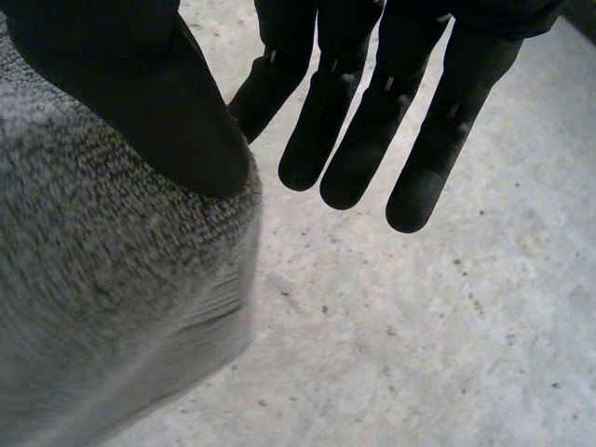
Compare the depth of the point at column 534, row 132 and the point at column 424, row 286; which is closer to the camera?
The point at column 424, row 286
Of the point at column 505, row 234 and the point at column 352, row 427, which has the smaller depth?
The point at column 352, row 427
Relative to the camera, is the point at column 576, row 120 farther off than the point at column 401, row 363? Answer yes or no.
Yes
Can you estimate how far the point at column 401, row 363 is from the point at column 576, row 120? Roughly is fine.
About 31 inches
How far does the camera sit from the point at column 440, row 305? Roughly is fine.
About 23 inches
